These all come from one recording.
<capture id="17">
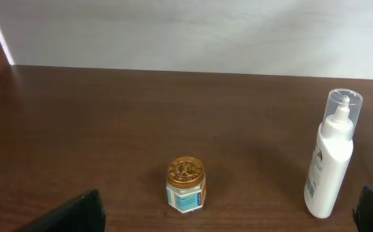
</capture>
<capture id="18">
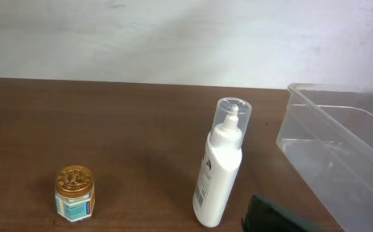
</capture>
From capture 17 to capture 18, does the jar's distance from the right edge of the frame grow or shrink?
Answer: Grow.
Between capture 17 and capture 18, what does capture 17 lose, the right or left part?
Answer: Right.
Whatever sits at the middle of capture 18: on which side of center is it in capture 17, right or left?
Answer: Right.
